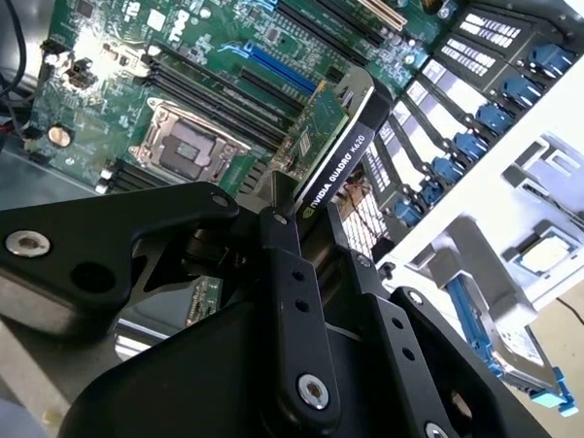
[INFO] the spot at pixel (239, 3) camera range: 12.0 in
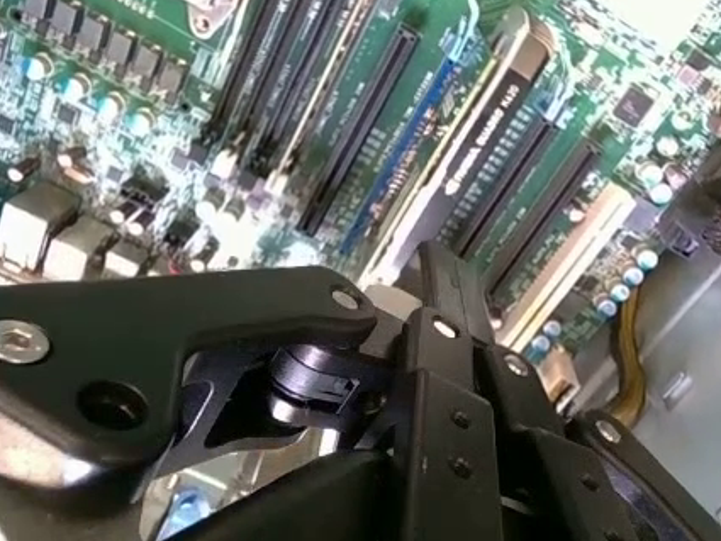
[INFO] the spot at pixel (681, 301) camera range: 10.1 in
